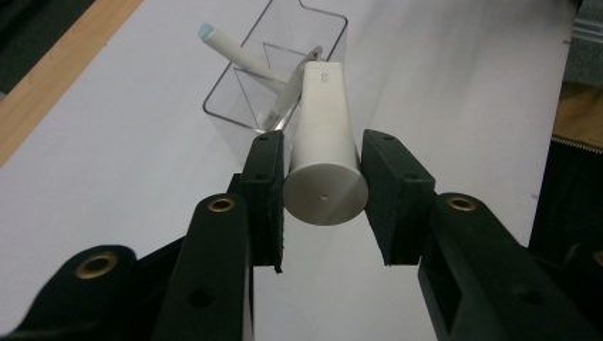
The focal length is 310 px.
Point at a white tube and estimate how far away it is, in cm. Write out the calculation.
Pixel: (212, 36)
Edges: (201, 29), (282, 86)
Size in pixels = sqrt((282 - 201)**2 + (86 - 29)**2) = 99 px
Actual size ~ 6.6 cm
Distance = focal length * actual size / size in pixels = 310 * 6.6 / 99 = 20.7 cm
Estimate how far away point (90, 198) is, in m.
0.31
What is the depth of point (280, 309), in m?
0.25
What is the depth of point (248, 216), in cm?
7.2
